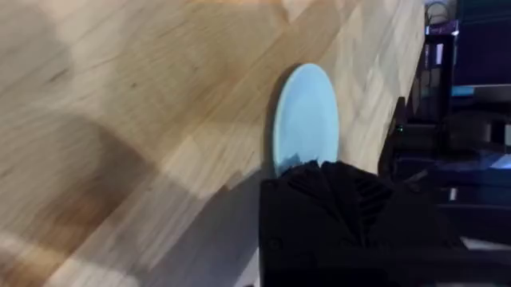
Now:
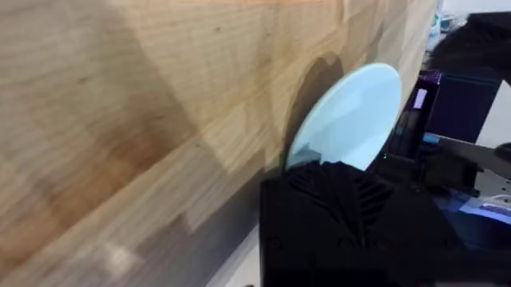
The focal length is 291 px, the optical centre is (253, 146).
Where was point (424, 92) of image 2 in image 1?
[441, 46]
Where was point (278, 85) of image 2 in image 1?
[227, 107]
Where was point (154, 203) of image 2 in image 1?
[118, 251]
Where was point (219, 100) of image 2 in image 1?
[160, 142]
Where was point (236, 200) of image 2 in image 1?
[216, 223]
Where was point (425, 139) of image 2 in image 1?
[454, 93]
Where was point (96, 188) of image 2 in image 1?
[49, 256]
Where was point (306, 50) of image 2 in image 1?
[251, 65]
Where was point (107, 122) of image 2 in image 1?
[41, 199]
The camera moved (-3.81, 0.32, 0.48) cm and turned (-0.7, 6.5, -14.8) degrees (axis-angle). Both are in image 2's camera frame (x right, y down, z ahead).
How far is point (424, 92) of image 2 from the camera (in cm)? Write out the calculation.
Same point in image 1: (441, 46)
Lens distortion: small
With the camera's turn undone = (441, 46) rotated by (0.7, -6.5, 14.8) degrees = (416, 93)
Parallax in x = 416 - 424 = -8 px, too small to triangulate
Depth ≈ 131.4 cm
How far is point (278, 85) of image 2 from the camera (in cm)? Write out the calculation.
Same point in image 1: (227, 107)
Lens distortion: small
With the camera's turn undone = (227, 107) rotated by (0.7, -6.5, 14.8) degrees = (205, 93)
Parallax in x = 205 - 278 = -73 px
Pixels from centre = 205 - 253 = -48 px
Depth = (focal length × move right - pixels from centre × move ahead) / parallax = (291 × (-3.81) - (-48) × 0.48) / (-73) = (-1108.71 - (-23.04)) / (-73) = -1085.67 / (-73) = 14.9 cm
